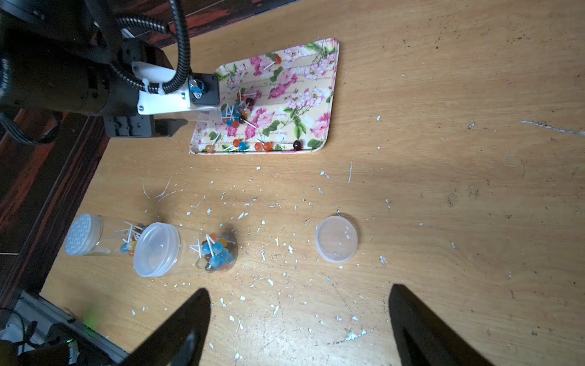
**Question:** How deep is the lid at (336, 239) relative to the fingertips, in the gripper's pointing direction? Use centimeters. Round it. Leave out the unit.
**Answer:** 14

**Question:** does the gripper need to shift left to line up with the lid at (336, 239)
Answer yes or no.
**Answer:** No

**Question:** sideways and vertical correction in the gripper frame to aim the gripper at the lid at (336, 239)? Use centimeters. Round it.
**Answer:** right: 5 and down: 9

